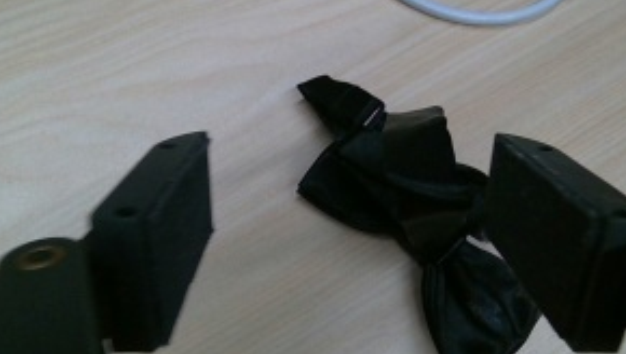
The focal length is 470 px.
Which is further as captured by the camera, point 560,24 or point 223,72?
point 560,24

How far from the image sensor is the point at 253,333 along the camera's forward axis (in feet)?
0.556

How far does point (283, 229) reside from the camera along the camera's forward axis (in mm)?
181

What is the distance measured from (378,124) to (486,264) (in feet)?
0.224

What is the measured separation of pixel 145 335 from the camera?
76 millimetres

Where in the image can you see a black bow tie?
[413,221]

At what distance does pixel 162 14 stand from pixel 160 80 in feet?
0.104

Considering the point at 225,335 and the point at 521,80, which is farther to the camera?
the point at 521,80

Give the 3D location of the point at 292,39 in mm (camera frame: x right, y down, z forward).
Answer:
(-9, -60, 204)

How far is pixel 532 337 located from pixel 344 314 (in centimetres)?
7.6

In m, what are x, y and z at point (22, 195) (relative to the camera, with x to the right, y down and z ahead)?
(-0.106, 0.007, 0.172)

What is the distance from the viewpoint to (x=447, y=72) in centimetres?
21.1

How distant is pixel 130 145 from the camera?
7.17 inches

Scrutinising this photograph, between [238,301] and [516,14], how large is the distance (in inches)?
7.16

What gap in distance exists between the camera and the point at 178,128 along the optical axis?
186mm

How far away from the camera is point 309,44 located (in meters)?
0.205

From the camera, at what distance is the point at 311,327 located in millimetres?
173

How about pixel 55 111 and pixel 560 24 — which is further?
pixel 560 24
